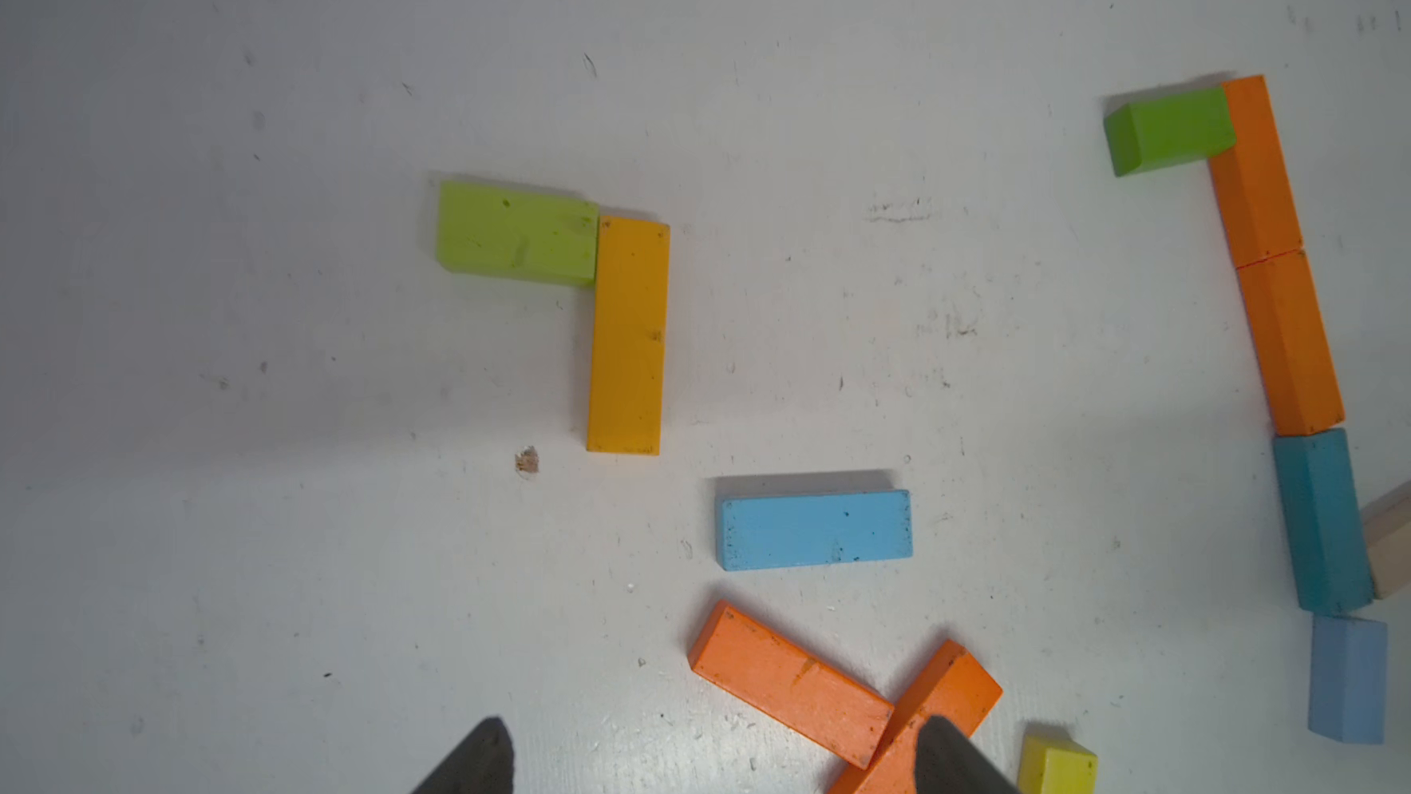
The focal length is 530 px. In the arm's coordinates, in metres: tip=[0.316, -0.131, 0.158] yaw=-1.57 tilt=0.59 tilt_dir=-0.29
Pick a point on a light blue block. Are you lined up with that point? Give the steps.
Light blue block: pixel (801, 529)
Going straight down, the gripper lands at: (630, 585)
Error right in the picture ≈ 0.073 m
Error up in the picture ≈ 0.022 m
Picture right, in the arm's axes = (cos(yaw), sin(yaw)) = (cos(-1.57), sin(-1.57)) = (0.001, -1.000)
Picture up, in the arm's axes = (-sin(yaw), cos(yaw)) = (1.000, 0.001)
Move = error right · picture right + error up · picture up = 0.073 · (0.001, -1.000) + 0.022 · (1.000, 0.001) = (0.022, -0.073) m
Target = tip + move = (0.316, -0.131) + (0.022, -0.073) = (0.338, -0.204) m
Distance to move = √(0.022² + (-0.073)²) = 0.076 m
Lined up (within 0.02 m)? 0.076 ≥ 0.02, so no
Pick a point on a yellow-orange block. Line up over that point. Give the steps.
Yellow-orange block: pixel (631, 243)
Going straight down, the gripper lands at: (630, 585)
Error right in the picture ≈ -0.001 m
Error up in the picture ≈ 0.133 m
Picture right, in the arm's axes = (cos(yaw), sin(yaw)) = (cos(-1.57), sin(-1.57)) = (0.001, -1.000)
Picture up, in the arm's axes = (-sin(yaw), cos(yaw)) = (1.000, 0.001)
Move = error right · picture right + error up · picture up = -0.001 · (0.001, -1.000) + 0.133 · (1.000, 0.001) = (0.133, 0.001) m
Target = tip + move = (0.316, -0.131) + (0.133, 0.001) = (0.449, -0.130) m
Distance to move = √(0.133² + 0.001²) = 0.133 m
Lined up before the move (within 0.02 m)? 0.133 ≥ 0.02, so no
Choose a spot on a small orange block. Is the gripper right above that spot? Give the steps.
Small orange block: pixel (1291, 343)
Going straight down, the gripper lands at: (630, 585)
Error right in the picture ≈ 0.349 m
Error up in the picture ≈ 0.110 m
Picture right, in the arm's axes = (cos(yaw), sin(yaw)) = (cos(-1.57), sin(-1.57)) = (0.001, -1.000)
Picture up, in the arm's axes = (-sin(yaw), cos(yaw)) = (1.000, 0.001)
Move = error right · picture right + error up · picture up = 0.349 · (0.001, -1.000) + 0.110 · (1.000, 0.001) = (0.110, -0.349) m
Target = tip + move = (0.316, -0.131) + (0.110, -0.349) = (0.426, -0.480) m
Distance to move = √(0.110² + (-0.349)²) = 0.366 m
Lined up (within 0.02 m)? 0.366 ≥ 0.02, so no
